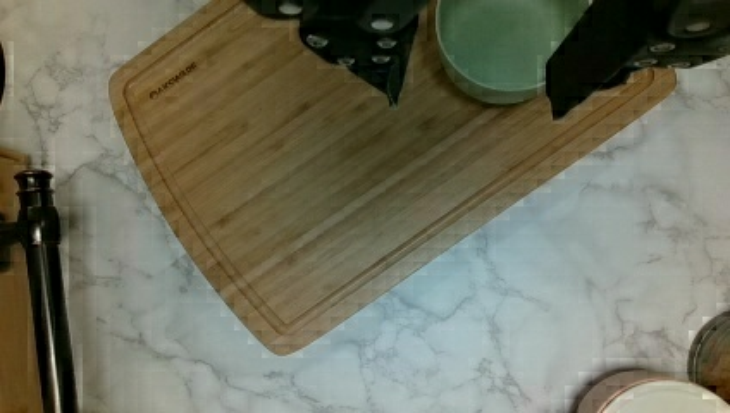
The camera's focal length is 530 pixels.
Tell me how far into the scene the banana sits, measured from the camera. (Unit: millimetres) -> Not in frame.
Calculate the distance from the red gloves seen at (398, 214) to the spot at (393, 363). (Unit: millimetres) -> Can't see any red gloves.
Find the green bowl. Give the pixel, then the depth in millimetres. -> (503, 47), 425 mm
